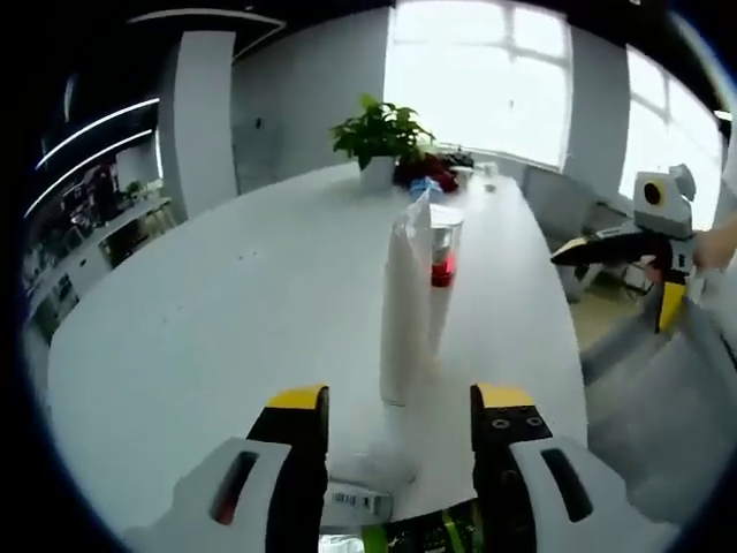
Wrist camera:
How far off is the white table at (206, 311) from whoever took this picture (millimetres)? 301 mm
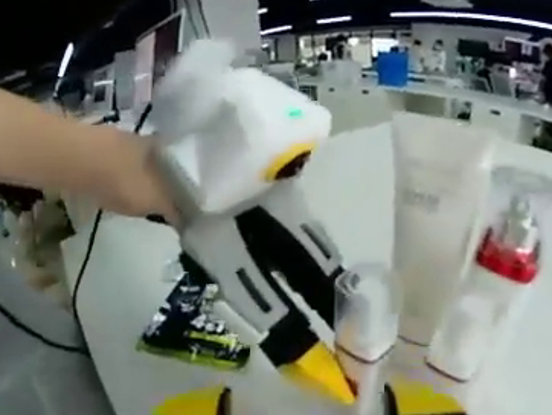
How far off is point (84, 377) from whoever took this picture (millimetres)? 236 mm
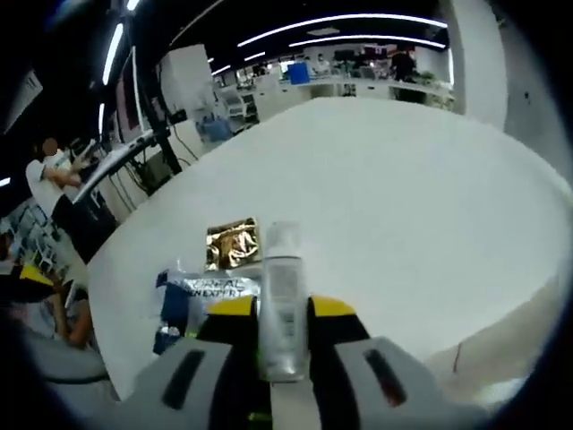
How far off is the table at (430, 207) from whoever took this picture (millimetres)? 173 mm
